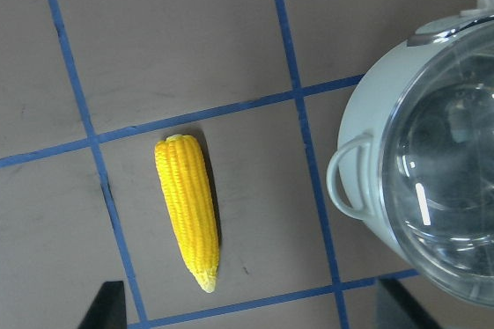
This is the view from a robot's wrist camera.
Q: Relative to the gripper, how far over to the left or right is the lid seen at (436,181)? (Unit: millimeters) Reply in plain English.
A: The left/right displacement of the lid seen at (436,181) relative to the tool tip is 217 millimeters right.
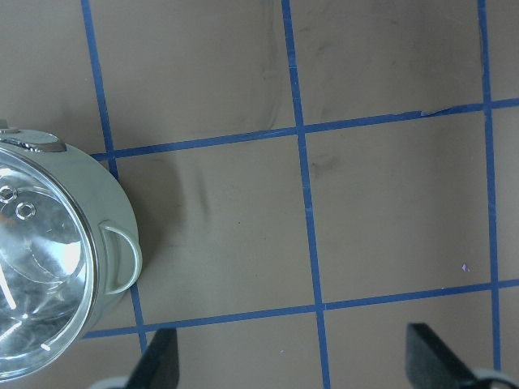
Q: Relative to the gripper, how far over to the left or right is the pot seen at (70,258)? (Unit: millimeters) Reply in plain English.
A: The left/right displacement of the pot seen at (70,258) relative to the tool tip is 236 millimeters left.
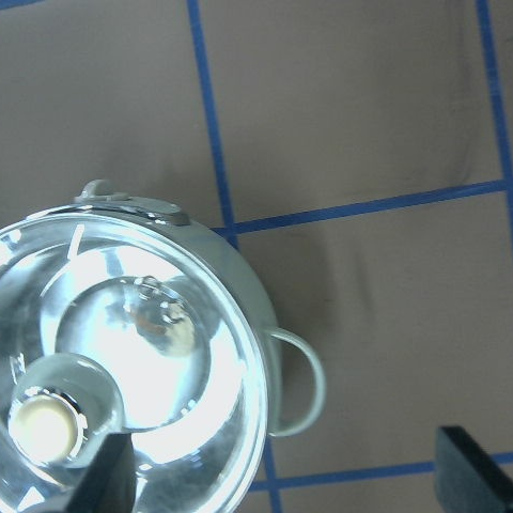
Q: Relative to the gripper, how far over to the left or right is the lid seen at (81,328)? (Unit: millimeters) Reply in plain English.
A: The left/right displacement of the lid seen at (81,328) relative to the tool tip is 150 millimeters left.
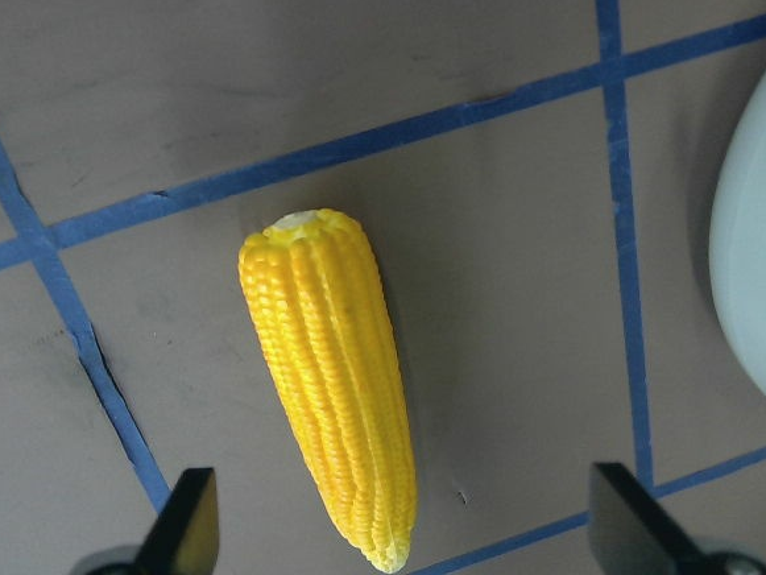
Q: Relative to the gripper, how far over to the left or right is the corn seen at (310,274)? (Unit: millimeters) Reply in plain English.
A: The left/right displacement of the corn seen at (310,274) relative to the tool tip is 26 millimeters left.
